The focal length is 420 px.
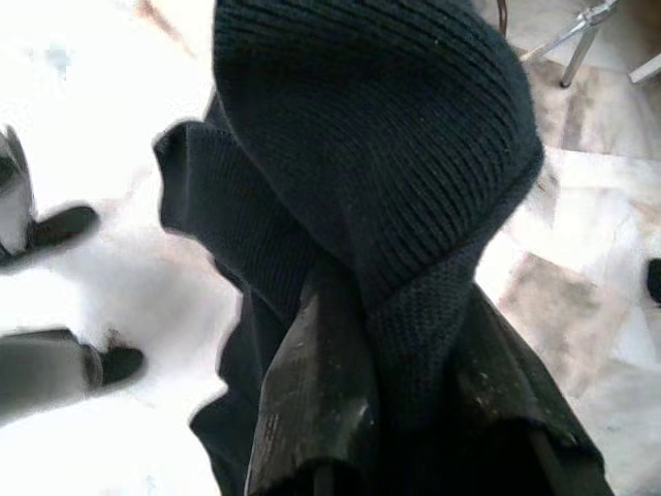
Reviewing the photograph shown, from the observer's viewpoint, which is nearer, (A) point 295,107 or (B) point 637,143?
(A) point 295,107

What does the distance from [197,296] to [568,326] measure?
2.711ft

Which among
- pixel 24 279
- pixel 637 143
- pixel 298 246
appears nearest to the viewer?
pixel 298 246

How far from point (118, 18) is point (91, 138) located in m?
0.28

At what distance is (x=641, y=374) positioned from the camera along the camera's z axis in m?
0.98

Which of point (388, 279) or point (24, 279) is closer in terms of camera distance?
point (388, 279)

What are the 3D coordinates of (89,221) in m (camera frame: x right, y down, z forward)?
(-0.438, -0.038, 0.739)

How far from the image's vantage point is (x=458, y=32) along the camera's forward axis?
0.06 metres

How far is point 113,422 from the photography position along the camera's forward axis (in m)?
0.70

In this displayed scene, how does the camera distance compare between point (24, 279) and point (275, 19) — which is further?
point (24, 279)

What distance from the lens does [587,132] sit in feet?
3.69

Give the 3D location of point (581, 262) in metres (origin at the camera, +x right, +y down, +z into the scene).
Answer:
(0.606, 0.050, 1.014)

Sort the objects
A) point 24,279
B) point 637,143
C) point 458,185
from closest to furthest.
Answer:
point 458,185
point 24,279
point 637,143

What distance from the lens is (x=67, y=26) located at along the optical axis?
2.743ft

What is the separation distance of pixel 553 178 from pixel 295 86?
45.09 inches

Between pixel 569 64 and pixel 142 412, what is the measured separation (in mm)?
1245

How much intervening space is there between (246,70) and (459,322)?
5.3 centimetres

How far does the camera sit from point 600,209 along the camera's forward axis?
1.07 meters

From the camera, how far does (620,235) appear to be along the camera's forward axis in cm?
106.2

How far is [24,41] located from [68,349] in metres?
0.73

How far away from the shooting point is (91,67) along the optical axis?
32.62 inches

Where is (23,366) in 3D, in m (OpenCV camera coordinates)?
(-0.252, 0.100, 0.334)

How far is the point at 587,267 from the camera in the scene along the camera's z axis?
1.01 m
